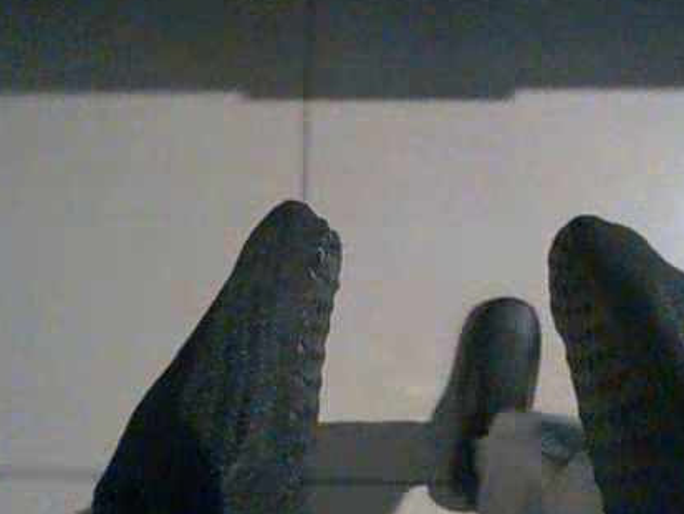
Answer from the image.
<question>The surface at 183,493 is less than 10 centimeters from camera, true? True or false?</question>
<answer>True.</answer>
